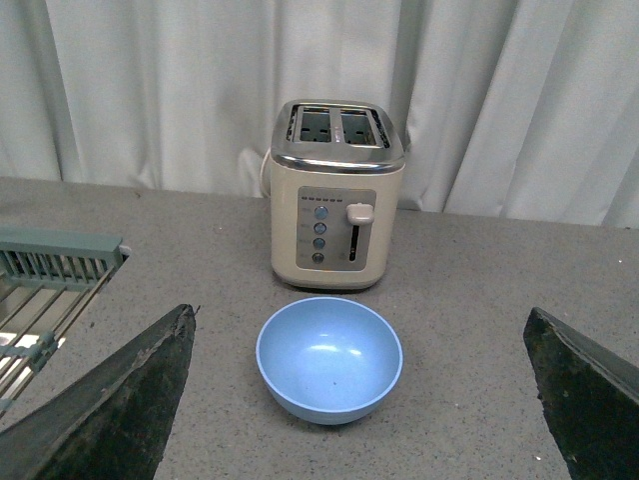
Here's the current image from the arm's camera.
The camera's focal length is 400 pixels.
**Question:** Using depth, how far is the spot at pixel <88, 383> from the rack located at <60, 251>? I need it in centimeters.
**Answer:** 61 cm

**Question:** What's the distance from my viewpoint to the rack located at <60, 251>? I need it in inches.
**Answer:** 23 in

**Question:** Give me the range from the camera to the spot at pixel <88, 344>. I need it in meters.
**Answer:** 0.43 m

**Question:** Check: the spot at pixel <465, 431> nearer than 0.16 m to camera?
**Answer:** No

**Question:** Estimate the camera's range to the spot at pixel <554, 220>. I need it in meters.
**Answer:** 0.71 m

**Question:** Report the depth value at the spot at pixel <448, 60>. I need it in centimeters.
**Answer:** 57 cm

